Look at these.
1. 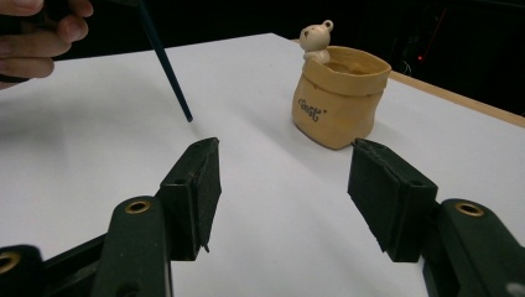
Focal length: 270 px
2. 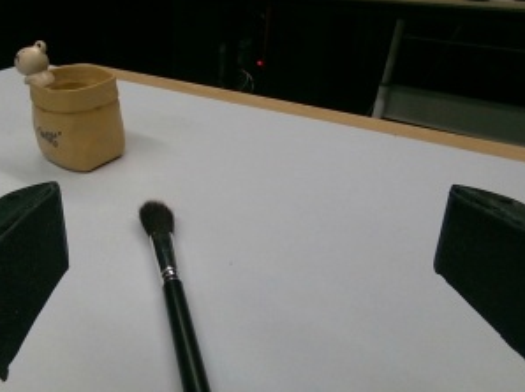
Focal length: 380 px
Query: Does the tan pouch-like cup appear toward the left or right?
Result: left
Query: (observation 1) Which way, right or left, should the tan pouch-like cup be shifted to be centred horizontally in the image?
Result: left
